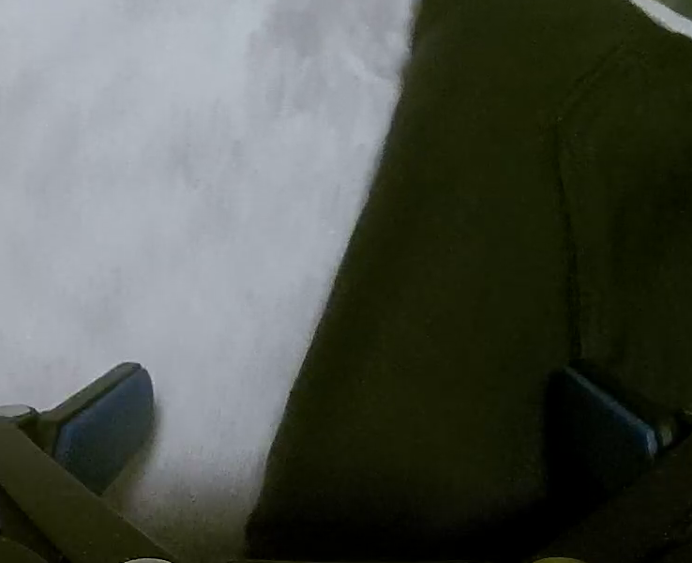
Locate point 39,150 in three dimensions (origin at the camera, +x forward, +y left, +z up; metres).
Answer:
(0.215, 0.101, 0.041)

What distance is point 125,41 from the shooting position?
0.252 m

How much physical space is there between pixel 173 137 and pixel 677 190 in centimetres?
16.4

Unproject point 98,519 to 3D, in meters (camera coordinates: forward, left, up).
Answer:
(0.077, 0.029, -0.029)

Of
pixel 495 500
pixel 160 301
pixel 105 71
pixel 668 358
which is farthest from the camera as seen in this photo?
pixel 105 71

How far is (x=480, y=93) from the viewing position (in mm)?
187

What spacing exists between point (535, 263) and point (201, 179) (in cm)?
11.7

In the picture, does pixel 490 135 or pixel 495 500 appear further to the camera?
pixel 490 135

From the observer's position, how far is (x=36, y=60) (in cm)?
23.3

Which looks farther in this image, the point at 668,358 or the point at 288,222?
the point at 288,222

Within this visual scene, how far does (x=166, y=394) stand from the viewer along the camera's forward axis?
18.7 centimetres

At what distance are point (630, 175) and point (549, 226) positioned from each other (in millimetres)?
35

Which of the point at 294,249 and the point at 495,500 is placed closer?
the point at 495,500

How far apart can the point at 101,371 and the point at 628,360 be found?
0.137 meters

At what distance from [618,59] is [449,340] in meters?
0.113

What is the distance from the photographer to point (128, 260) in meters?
0.205

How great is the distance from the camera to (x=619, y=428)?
0.118 meters

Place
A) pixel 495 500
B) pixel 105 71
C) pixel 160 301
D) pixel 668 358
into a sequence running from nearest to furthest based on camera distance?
pixel 495 500 < pixel 668 358 < pixel 160 301 < pixel 105 71

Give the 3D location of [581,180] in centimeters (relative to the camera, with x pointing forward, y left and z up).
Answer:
(17.6, -6.1, 2.5)

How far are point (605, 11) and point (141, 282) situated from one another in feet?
0.571

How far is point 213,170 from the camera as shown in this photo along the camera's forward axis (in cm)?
23.2

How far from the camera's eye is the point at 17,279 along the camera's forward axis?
0.624 feet

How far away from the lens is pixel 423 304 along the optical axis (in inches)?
6.20
